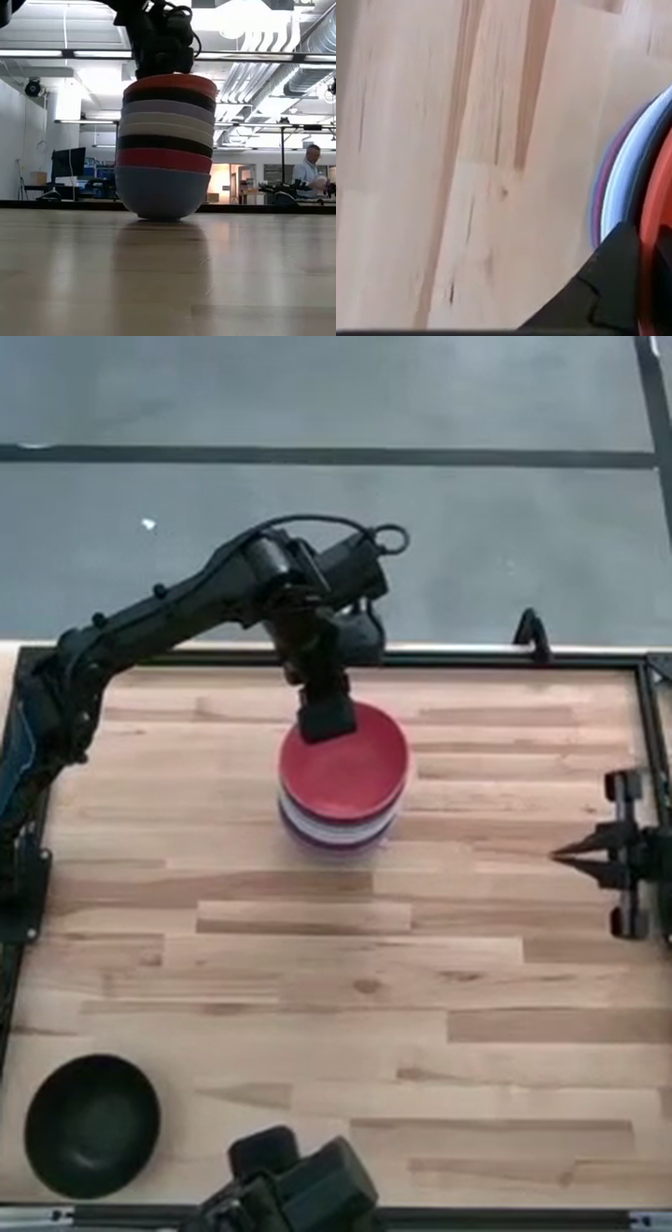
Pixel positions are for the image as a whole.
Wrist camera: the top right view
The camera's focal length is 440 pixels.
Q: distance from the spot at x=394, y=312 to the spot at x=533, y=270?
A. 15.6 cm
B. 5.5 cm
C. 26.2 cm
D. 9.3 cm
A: D
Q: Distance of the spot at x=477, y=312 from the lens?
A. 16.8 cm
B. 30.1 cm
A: B
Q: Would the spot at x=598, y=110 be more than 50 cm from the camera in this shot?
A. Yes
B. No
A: B
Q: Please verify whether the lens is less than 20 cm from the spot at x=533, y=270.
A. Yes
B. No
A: B
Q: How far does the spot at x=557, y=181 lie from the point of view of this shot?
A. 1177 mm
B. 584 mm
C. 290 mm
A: C
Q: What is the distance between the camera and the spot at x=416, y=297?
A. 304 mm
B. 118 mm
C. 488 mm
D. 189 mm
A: A
